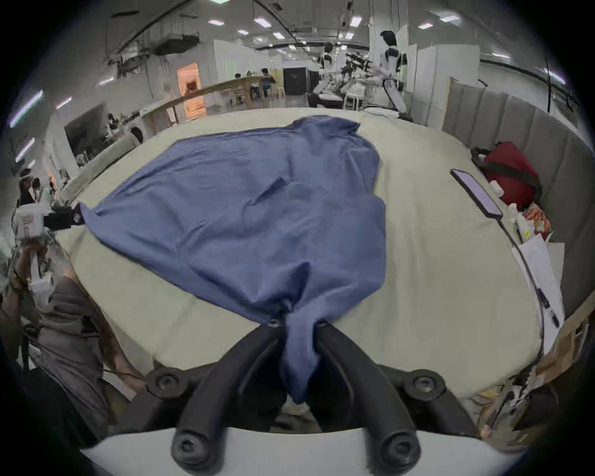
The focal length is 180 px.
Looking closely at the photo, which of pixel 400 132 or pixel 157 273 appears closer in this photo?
pixel 157 273

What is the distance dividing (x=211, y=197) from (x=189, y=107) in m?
8.635

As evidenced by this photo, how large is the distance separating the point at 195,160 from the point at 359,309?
0.408m

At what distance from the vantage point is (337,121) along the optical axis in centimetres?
37.9

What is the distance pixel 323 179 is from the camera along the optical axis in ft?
0.680

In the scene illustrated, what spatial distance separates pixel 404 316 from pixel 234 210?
0.213 meters

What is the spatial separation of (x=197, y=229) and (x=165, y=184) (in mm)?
187

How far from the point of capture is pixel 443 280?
0.455ft

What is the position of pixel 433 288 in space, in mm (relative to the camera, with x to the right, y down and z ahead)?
(135, 50, 136)

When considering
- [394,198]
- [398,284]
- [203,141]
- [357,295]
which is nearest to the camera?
[357,295]

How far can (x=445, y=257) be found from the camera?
155 mm

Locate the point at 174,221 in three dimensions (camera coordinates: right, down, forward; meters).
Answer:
(-0.171, -0.024, 0.205)

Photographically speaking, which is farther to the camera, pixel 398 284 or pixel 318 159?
pixel 318 159

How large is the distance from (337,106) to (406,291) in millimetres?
3898

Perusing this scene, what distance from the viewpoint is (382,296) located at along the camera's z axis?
133 millimetres

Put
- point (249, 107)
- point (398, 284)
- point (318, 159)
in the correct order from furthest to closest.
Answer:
point (249, 107)
point (318, 159)
point (398, 284)

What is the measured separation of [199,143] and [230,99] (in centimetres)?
703.3

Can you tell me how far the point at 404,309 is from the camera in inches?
5.05

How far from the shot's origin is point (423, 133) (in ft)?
1.737

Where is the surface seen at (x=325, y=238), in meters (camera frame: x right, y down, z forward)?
(0.023, 0.000, 0.146)

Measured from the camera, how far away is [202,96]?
481.8 cm

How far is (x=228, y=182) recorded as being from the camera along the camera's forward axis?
254 mm
